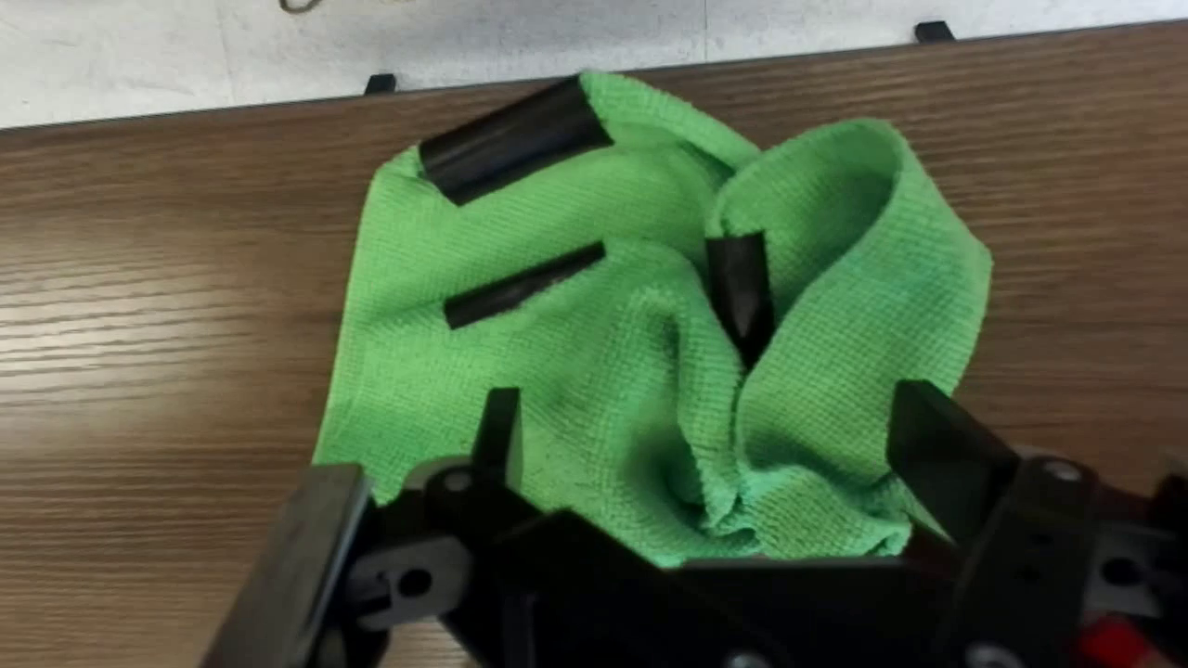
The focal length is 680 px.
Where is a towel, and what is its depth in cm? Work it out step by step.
Location: (558, 222)
Edge pixels: (352, 260), (959, 380)
Apparent span = sqrt((959 - 352)^2 + (380 - 260)^2) = 619 px
Actual span ≈ 18.3 cm
Depth = focal length * actual span / apparent span = 680 * 18.3 / 619 = 20.1 cm
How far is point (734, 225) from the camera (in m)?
0.196
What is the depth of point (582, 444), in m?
0.218
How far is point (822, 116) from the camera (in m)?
0.200
